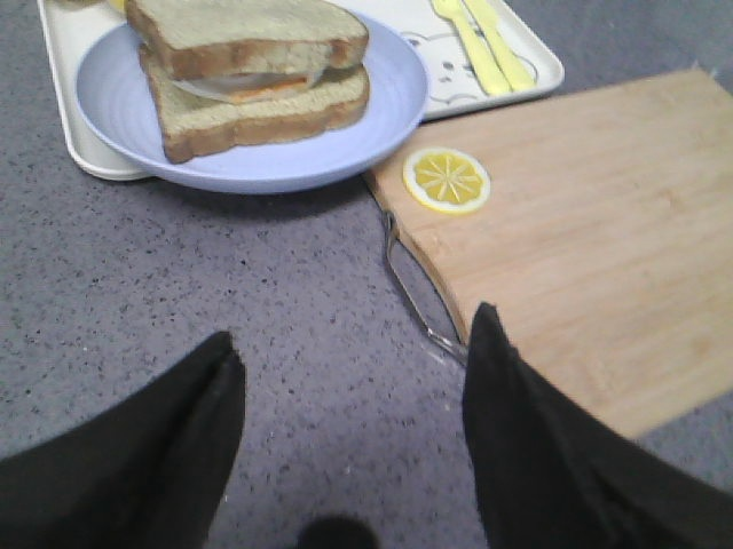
Estimate the distance from the camera to the spot at (267, 222). No need to be exact. I'd estimate 14 inches.
How far is the spot at (709, 312) from me, looking through this camera? No need to be exact. Around 13 inches.
Depth estimate for the spot at (530, 498), please. No need to be exact. Looks like 3 inches.
Quick check: how far is the spot at (10, 223) from the spot at (338, 198)? No need to be exact. The distance is about 8 inches.
Work out whether the spot at (81, 466) or the spot at (10, 223) is the more distant one. It's the spot at (10, 223).
The spot at (111, 56) is how far from the camera? No need to be exact. 15 inches.
How much is the distance from the spot at (267, 222) to the spot at (709, 312)? No need to be exact. Approximately 11 inches.
